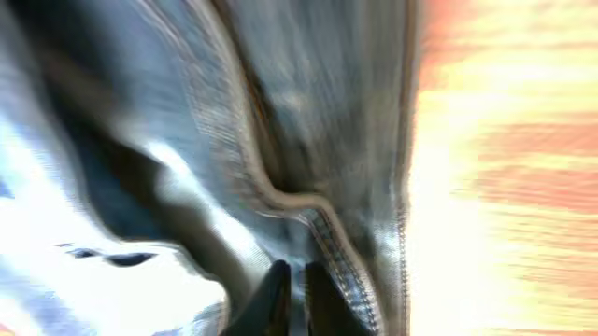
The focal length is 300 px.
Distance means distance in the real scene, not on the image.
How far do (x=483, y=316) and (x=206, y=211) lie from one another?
0.150m

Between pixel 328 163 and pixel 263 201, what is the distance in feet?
0.112

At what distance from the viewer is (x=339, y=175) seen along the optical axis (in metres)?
0.129

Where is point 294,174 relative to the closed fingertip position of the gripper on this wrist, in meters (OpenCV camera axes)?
(0.000, -0.032, 0.036)

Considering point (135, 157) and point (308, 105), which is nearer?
point (308, 105)

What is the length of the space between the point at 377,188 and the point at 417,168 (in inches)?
0.72

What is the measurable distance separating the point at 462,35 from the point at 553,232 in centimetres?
8.8

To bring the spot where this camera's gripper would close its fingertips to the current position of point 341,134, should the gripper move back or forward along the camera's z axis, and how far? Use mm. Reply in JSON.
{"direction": "forward", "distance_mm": 26}

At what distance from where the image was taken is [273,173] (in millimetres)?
131

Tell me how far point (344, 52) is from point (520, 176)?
0.260 ft

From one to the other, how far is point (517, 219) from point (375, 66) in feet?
0.277

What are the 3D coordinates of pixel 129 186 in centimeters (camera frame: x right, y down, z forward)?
(-8.0, 0.9, 14.5)

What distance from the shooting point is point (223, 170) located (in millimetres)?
132

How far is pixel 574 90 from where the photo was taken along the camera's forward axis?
9.3 cm

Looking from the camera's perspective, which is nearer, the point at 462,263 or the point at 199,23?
the point at 199,23

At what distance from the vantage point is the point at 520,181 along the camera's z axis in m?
0.112

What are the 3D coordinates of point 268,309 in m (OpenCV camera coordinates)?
(-0.006, 0.030, 0.063)

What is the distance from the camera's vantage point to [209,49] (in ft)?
0.358

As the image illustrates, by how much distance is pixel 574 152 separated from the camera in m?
0.102

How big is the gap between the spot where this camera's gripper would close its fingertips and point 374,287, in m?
0.078

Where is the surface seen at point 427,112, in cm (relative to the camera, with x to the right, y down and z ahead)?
(4.7, -1.9, 10.7)

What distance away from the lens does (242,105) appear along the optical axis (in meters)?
0.118

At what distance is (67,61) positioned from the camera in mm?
116

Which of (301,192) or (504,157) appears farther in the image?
(301,192)

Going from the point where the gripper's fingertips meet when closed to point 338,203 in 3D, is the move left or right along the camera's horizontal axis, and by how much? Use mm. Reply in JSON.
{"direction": "right", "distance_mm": 19}
